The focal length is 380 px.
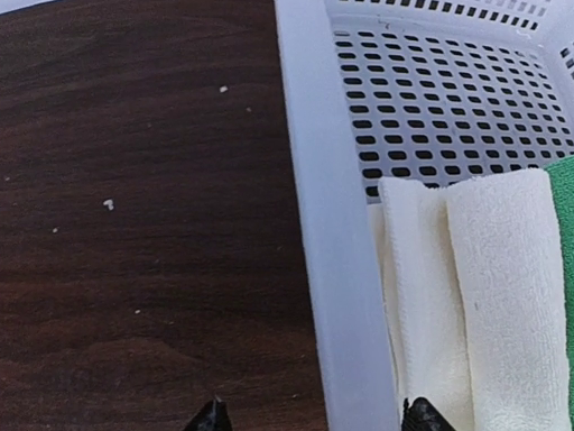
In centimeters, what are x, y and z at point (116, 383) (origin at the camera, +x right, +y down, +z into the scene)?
(-8.0, 7.6, 15.2)

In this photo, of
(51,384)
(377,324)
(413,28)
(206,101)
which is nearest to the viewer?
(377,324)

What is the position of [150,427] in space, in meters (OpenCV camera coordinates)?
(-0.063, 0.095, 0.148)

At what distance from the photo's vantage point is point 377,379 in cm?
7.6

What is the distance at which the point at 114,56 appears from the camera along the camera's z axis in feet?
0.666

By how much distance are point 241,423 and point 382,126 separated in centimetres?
16.8

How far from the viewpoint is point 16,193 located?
17.2 cm

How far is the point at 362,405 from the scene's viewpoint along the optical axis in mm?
74

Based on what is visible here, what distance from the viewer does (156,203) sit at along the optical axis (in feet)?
0.587

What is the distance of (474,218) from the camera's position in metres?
0.139

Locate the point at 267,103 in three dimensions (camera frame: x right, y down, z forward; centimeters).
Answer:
(-1.1, -6.1, 20.2)

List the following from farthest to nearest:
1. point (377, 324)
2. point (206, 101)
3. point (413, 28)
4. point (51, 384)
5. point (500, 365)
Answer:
point (413, 28) → point (206, 101) → point (51, 384) → point (500, 365) → point (377, 324)

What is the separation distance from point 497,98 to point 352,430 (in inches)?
9.18

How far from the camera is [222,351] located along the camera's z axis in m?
0.162

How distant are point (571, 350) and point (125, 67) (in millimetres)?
272

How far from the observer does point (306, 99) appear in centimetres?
9.5

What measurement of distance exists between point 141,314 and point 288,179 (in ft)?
0.317

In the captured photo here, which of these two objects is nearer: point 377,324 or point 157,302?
point 377,324

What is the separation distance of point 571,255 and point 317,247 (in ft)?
0.414

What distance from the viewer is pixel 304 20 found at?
10.4 cm

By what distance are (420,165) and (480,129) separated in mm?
55

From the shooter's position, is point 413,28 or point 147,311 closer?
point 147,311

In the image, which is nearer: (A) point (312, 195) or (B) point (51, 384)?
(A) point (312, 195)
